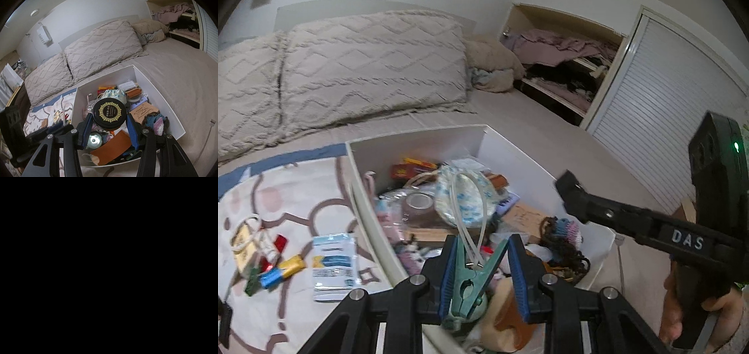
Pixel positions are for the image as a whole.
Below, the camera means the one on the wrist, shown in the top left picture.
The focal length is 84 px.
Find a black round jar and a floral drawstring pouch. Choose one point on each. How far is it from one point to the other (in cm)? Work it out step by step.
Black round jar: pixel (109, 113), depth ≈ 11.1 cm
Floral drawstring pouch: pixel (116, 94), depth ≈ 26.8 cm
Offset in the image plane ≈ 3.3 cm
Depth offset = 26.8 − 11.1 = 15.7 cm
Distance = √(offset in the image plane² + depth offset²) = √(3.3² + 15.7²) = 16.0 cm
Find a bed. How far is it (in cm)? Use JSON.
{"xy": [177, 71], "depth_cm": 35.0}
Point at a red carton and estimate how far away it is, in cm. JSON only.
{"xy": [100, 92], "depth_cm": 32.8}
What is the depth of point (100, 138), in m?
0.212
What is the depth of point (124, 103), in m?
0.245
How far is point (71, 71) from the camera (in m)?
0.693
